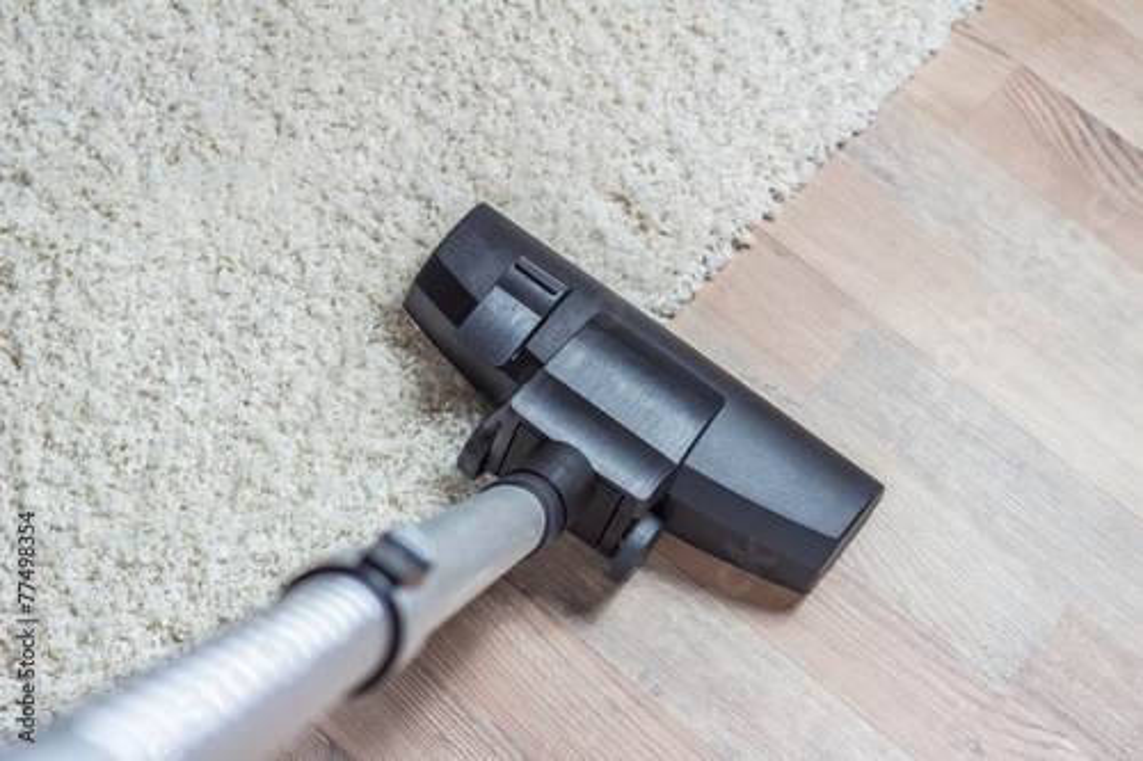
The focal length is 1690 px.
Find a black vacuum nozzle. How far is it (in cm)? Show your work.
Position in the image: (629, 412)
Opposite edges: (424, 270), (835, 558)
Size in pixels = √((835 − 424)² + (558 − 270)²) = 502 px
True size ≈ 26.5 cm
Depth = focal length × true size ÷ size in pixels = 1690 × 26.5 ÷ 502 = 89.2 cm
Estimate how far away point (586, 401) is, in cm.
87.2
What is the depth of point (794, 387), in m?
0.98
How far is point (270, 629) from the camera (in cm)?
63.2
